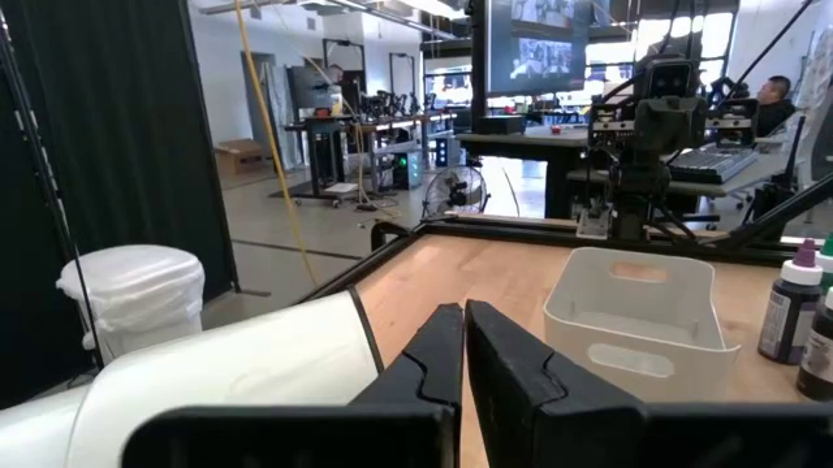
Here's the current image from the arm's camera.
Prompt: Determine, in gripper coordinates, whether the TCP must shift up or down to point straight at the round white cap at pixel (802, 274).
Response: Go down.

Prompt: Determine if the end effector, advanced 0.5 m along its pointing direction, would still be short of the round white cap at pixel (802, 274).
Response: no

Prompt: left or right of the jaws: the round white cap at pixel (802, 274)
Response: Right, I think.

